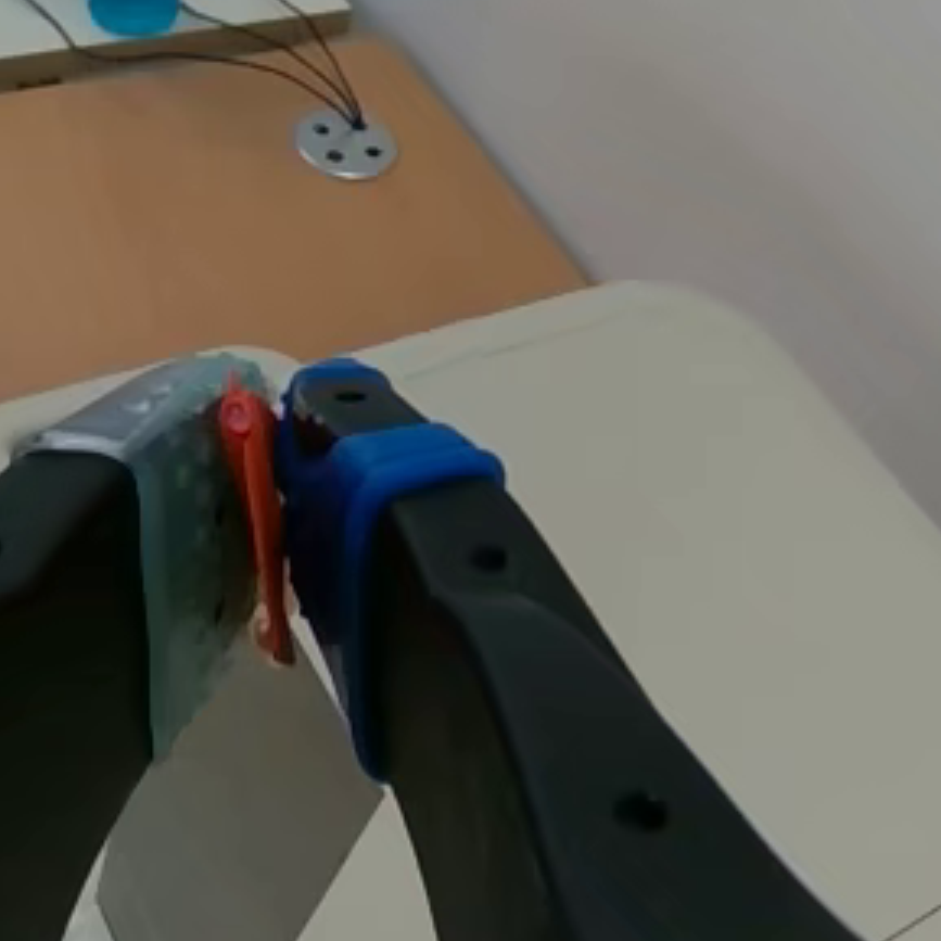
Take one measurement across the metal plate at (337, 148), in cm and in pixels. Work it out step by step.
Actual size ≈ 7.3 cm
Opposite edges: (297, 144), (395, 144)
Size in the image = 395 − 297 = 98 px
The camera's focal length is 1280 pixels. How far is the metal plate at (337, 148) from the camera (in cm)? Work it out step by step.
Depth = focal length × actual size ÷ size in the image = 1280 × 7.3 ÷ 98 = 95.3 cm
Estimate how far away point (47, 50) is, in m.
0.926
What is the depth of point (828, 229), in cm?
69.9
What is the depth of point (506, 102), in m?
0.925
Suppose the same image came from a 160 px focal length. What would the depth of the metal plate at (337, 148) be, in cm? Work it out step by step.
Depth = focal length × actual size ÷ size in the image = 160 × 7.3 ÷ 98 = 11.9 cm
